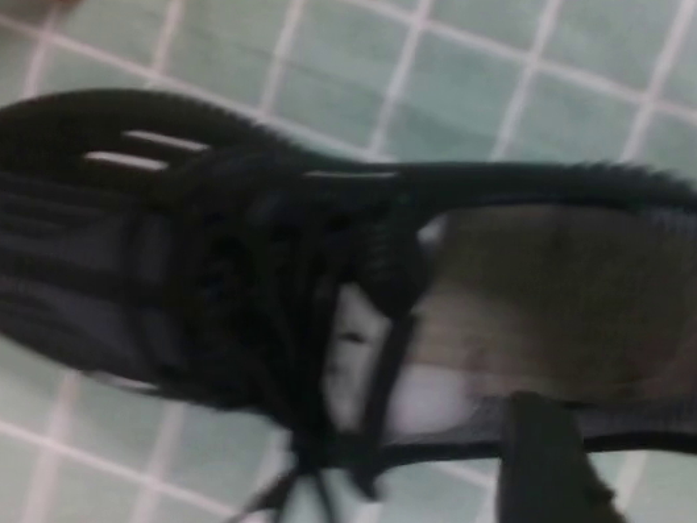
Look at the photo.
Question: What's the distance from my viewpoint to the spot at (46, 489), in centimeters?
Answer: Approximately 30.6 centimeters

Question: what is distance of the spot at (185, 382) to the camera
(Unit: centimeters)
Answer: Approximately 22.3 centimeters

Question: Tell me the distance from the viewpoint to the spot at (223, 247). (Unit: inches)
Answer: Approximately 8.2 inches

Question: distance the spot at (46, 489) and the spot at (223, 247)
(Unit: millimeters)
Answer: Approximately 157 millimeters

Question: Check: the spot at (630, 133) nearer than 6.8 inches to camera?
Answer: Nope

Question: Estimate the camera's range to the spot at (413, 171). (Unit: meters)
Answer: Approximately 0.200 meters

